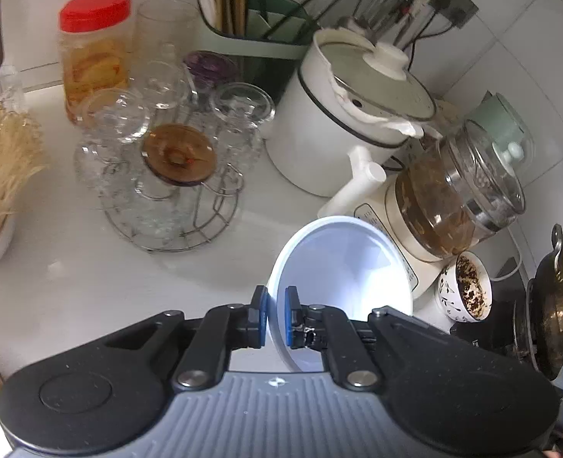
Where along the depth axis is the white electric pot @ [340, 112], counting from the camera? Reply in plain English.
Around 28 centimetres.
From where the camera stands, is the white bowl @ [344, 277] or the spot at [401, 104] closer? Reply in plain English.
The white bowl @ [344, 277] is nearer.
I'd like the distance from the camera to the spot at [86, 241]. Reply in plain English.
Roughly 26 centimetres.
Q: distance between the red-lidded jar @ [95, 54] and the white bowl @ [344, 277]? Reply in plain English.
I get 36 centimetres.
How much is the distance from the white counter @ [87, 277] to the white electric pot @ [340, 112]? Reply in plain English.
Straight line: 32 centimetres.
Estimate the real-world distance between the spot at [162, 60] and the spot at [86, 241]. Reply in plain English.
Roughly 21 centimetres in a straight line.
